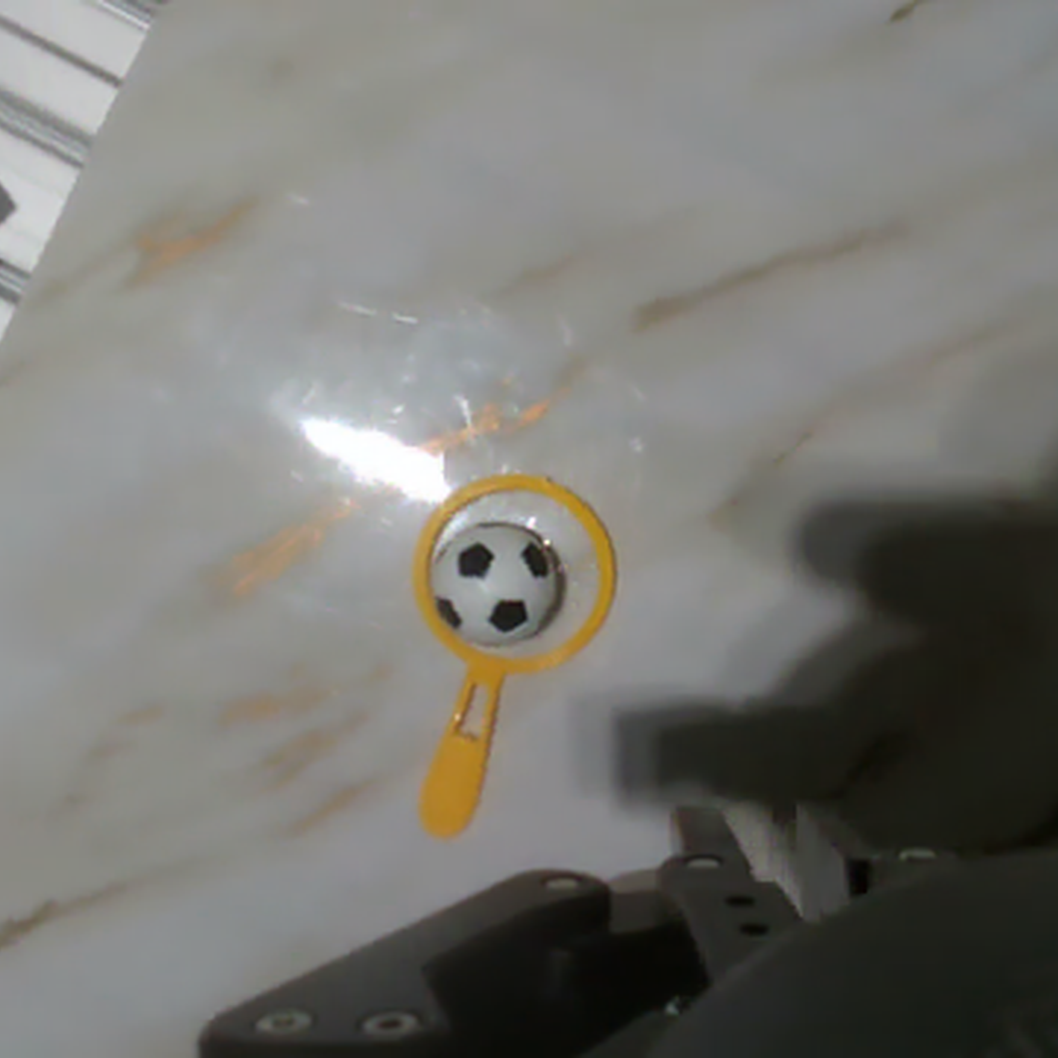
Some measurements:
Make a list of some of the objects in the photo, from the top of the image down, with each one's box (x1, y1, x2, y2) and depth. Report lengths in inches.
- yellow magnifying glass: [411, 473, 617, 838]; 15.7 in
- small soccer ball: [432, 523, 564, 647]; 14.3 in

